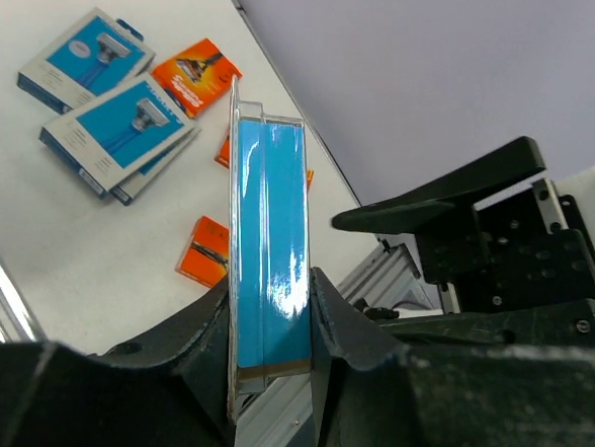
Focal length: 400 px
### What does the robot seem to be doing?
Picking up or sorting small packages

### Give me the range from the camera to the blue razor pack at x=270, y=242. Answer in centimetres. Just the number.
12.5

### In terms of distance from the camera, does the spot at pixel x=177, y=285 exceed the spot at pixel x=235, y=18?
No.

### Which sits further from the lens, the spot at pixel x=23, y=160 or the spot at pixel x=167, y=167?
spot at pixel x=167, y=167

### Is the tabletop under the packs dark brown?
No, the tabletop is white.

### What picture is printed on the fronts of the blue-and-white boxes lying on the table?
They show a razor on a blue background.

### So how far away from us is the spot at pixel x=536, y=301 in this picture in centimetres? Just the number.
21.4

